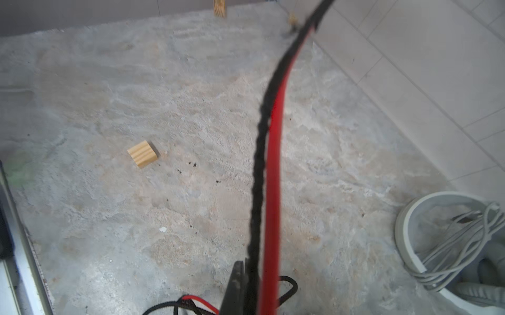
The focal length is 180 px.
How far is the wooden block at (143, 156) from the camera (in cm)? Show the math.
Physical span: about 3.3 cm
Edge pixels: (137, 144), (148, 164)
Apparent span = sqrt((148 - 137)^2 + (164 - 144)^2) = 23 px
Distance = focal length * physical span / apparent span = 180 * 3.3 / 23 = 25.8 cm
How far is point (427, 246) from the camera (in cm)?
34.5
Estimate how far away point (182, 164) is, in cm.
29.3
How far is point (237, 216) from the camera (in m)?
0.281
